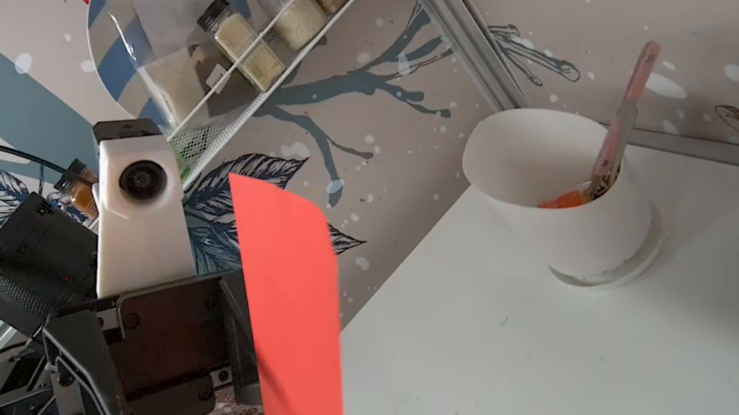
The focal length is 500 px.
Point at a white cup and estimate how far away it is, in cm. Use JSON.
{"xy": [532, 149], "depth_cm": 52.1}
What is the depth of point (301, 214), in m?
0.112
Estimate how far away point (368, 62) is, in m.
0.763
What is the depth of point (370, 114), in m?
0.789
